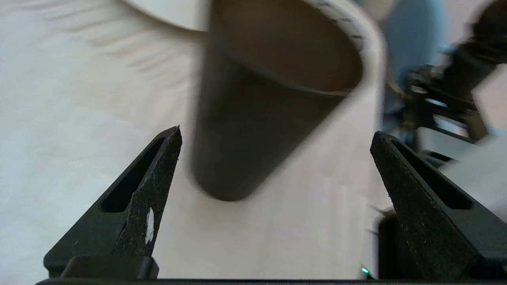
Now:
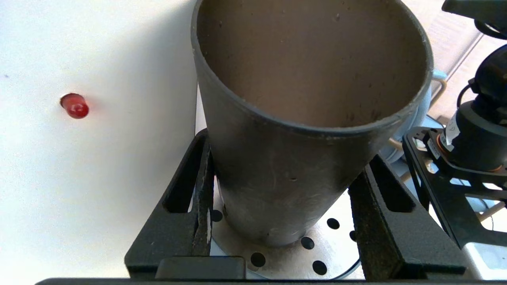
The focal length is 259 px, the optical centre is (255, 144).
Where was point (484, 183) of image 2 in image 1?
[451, 107]
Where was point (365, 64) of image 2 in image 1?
out of view
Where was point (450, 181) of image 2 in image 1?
[428, 100]
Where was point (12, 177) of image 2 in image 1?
out of view
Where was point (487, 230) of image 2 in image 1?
[441, 128]
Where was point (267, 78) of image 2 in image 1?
out of view
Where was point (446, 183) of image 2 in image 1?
[424, 100]
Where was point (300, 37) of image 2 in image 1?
out of view
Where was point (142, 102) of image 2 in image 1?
out of view
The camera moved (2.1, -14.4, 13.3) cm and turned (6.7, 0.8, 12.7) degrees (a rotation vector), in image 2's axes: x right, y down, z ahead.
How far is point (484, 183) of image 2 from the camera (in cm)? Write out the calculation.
Match in image 1: (451, 107)
Lens distortion: small
Without the rotation = (451, 107) rotated by (-6.7, -0.8, -12.7) degrees = (433, 97)
Shift in y = 97 - 183 = -86 px
Pixels from centre = 97 - 144 = -47 px
Depth = (focal length · move down - pixels from centre · move ahead) / shift = (259 · (-14.4) - (-47) · 13.3) / (-86) = (-3729.6 - (-625.1)) / (-86) = -3104.5 / (-86) = 36.1 cm
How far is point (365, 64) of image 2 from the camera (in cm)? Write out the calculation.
Match in image 1: out of view, so can't triangulate
Depth by eye ≈ 12.9 cm
